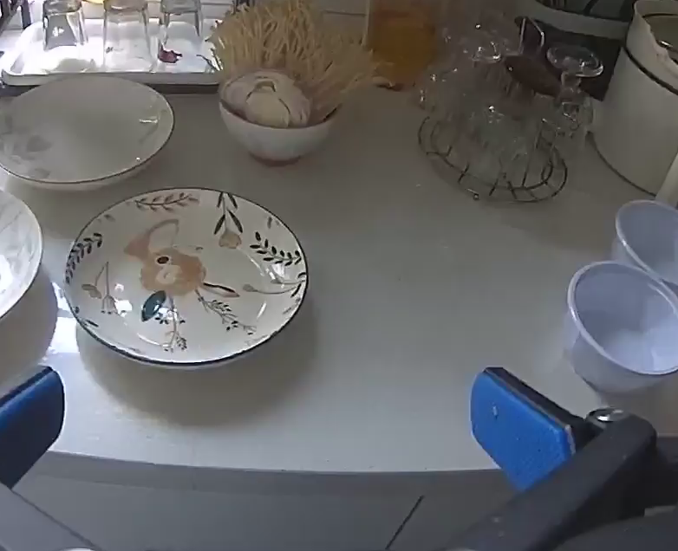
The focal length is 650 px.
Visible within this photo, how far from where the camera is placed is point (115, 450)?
396mm

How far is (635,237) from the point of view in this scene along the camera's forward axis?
596mm

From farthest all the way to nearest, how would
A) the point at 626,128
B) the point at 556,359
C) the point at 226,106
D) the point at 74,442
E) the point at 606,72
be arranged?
the point at 606,72 > the point at 626,128 > the point at 226,106 > the point at 556,359 > the point at 74,442

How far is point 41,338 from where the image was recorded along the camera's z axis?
1.455 feet

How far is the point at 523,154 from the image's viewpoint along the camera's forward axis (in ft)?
1.97

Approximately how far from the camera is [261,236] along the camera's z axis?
52.0cm

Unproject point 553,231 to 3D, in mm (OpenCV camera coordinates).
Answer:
(212, -40, 616)

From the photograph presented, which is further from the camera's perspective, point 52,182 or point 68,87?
point 68,87

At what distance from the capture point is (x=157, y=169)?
0.60 m

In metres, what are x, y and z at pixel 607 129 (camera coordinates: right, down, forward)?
(0.317, -0.164, 0.703)

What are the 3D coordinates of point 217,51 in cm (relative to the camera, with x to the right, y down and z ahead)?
(-11.6, -21.7, 59.6)

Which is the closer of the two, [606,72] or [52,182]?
[52,182]

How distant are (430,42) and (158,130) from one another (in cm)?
34.8

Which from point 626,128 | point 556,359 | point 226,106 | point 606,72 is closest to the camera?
point 556,359

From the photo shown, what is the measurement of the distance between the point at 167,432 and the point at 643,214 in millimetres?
483

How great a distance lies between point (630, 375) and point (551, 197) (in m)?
0.25

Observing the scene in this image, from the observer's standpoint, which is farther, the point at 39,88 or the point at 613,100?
the point at 613,100

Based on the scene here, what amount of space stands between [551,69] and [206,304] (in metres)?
0.41

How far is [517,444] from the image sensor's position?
0.391 feet

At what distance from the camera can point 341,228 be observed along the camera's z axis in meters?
0.57

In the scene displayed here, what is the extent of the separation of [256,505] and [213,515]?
0.04 metres

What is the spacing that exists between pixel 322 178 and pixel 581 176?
0.30 meters

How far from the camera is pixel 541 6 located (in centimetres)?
67.8
